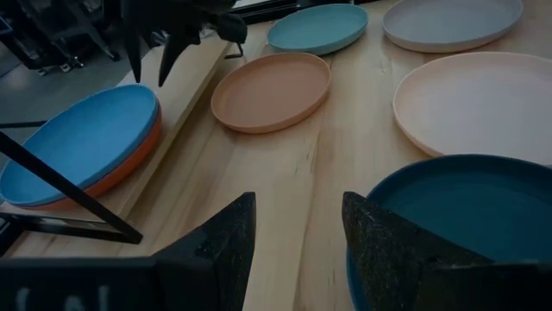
Ignoring sideways offset, the orange plate at 112,176 is ahead of the fingertips along the approach axis by 6.6 inches.
The sideways correction needed to align the end effector with the orange plate at 112,176 is 7.2 inches left.
